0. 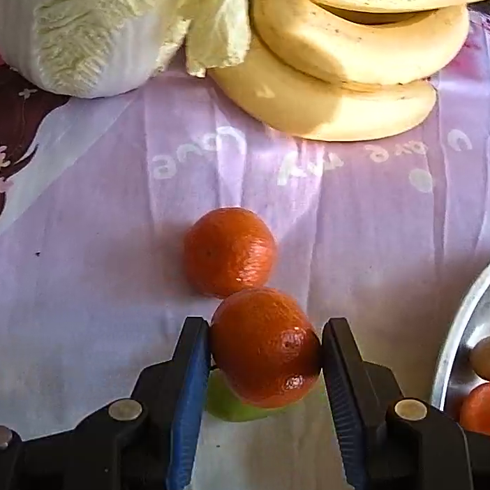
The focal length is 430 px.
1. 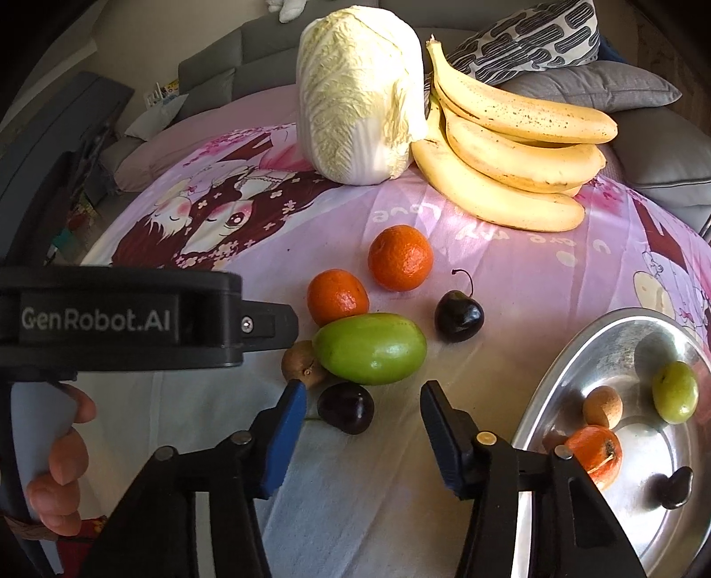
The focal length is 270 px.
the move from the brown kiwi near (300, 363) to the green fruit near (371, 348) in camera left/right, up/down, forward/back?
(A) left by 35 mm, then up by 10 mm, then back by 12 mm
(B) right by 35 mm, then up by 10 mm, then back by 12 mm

(B)

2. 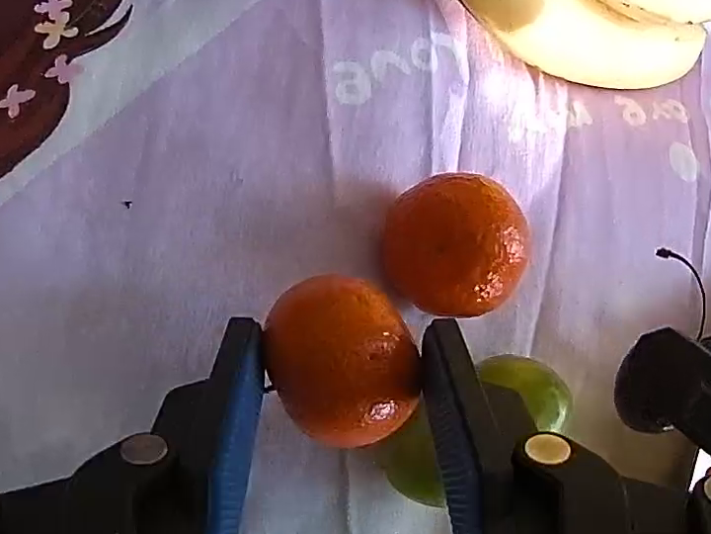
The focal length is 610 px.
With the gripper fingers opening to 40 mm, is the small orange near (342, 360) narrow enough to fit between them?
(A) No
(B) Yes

(B)

